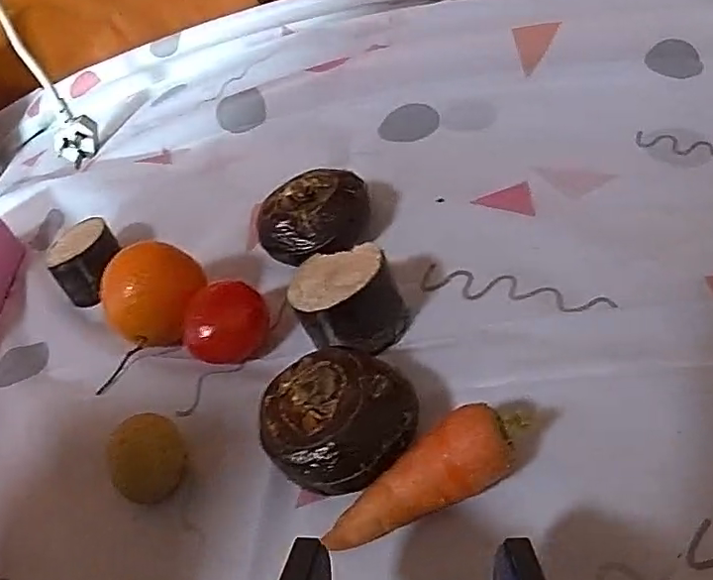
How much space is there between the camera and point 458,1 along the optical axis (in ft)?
1.258

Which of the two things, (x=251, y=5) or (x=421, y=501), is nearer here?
(x=421, y=501)

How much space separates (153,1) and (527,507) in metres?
0.492

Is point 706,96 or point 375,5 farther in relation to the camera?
point 375,5

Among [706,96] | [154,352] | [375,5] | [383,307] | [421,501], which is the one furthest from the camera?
[375,5]

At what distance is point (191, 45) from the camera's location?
17.45 inches

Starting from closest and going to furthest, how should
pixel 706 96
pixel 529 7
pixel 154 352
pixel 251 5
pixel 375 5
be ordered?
pixel 154 352
pixel 706 96
pixel 529 7
pixel 375 5
pixel 251 5

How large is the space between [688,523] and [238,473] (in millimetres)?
126

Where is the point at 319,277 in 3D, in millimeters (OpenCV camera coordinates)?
(-12, -4, 196)

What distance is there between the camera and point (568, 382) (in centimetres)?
16.3

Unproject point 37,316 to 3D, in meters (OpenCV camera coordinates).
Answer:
(-0.157, 0.008, 0.271)

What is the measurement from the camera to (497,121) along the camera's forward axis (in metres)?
0.274

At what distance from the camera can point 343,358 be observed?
0.166 m

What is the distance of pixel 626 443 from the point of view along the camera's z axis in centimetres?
14.4

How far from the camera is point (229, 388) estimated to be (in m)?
0.198

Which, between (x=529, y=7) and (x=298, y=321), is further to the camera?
(x=529, y=7)

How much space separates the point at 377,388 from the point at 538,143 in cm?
15.4

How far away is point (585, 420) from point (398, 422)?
51 mm

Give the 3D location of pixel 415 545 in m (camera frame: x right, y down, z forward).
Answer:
(0.014, 0.063, 0.141)

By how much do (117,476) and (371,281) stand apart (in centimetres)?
9.8

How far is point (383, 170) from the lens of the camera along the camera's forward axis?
272 mm

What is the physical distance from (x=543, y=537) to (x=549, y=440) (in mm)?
28

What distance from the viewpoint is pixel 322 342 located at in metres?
0.193
